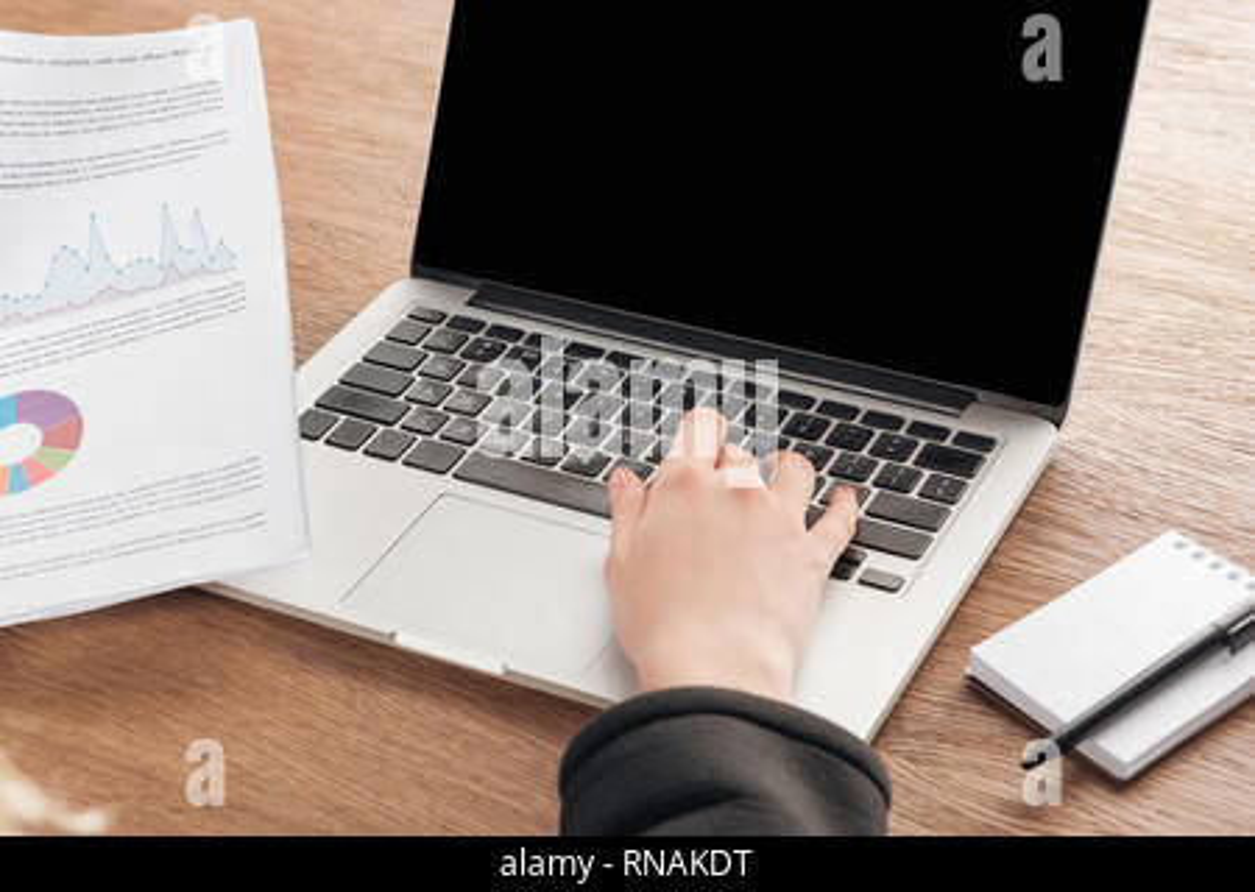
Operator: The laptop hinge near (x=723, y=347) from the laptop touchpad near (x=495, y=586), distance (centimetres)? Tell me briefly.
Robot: I get 16.7 centimeters.
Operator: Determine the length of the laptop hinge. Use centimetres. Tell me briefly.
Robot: around 21.6 centimeters
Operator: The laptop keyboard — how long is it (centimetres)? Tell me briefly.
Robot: 26.4 centimeters.
